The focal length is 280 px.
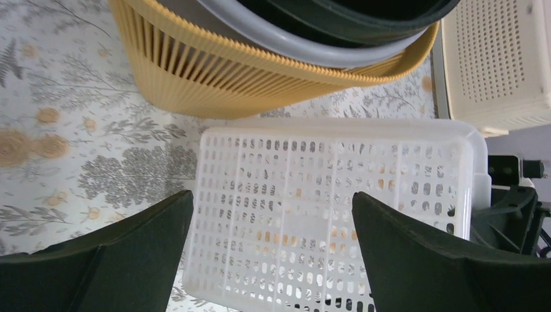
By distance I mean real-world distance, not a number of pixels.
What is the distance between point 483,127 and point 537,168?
1.122 feet

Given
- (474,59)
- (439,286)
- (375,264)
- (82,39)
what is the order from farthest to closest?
(474,59)
(82,39)
(375,264)
(439,286)

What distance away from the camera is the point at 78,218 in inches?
13.95

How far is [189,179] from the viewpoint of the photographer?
0.42 m

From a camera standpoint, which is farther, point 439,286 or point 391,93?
point 391,93

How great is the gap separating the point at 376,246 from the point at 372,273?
1.4cm

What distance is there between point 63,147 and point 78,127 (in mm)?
31

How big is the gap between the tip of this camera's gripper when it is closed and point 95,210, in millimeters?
322

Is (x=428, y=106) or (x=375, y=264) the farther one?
(x=428, y=106)

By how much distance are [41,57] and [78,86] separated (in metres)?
0.05

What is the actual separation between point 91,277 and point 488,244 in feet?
1.11

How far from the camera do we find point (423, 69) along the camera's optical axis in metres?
0.66

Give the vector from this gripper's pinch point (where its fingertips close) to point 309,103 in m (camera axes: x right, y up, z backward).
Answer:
(0.062, 0.121, -0.366)

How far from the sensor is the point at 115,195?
0.37 m

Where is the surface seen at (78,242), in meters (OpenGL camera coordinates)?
(-0.055, -0.023, -0.076)

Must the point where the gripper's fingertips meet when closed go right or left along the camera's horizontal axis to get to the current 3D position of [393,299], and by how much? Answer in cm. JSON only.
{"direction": "right", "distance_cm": 4.3}

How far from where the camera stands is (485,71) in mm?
580

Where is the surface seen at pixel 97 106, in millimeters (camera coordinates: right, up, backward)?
(-238, 69, -368)

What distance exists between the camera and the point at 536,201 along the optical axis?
0.997 feet

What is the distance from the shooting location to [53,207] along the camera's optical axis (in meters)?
0.34

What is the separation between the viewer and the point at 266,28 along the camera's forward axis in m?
0.14

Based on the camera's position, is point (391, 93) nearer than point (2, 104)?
No

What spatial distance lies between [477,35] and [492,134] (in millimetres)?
255

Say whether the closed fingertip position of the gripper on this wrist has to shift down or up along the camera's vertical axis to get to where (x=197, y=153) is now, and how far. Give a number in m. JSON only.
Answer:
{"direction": "up", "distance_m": 0.027}

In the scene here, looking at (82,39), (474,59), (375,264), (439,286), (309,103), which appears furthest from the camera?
(474,59)

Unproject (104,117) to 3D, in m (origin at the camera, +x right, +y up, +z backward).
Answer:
(-0.231, 0.056, -0.371)

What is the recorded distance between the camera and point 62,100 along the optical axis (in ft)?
1.15
